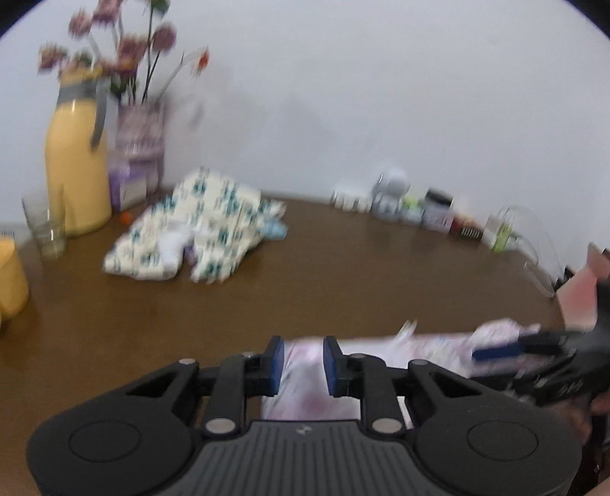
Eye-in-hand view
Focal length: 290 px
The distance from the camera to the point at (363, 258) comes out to 51 cm.
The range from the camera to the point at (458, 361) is 28 cm.
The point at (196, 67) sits 46 cm from the camera.
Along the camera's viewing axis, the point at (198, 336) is 29 cm out.
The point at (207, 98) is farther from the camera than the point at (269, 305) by 25 cm.
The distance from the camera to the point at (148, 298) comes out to 32 cm.
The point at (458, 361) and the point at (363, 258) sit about 27 cm from each other.
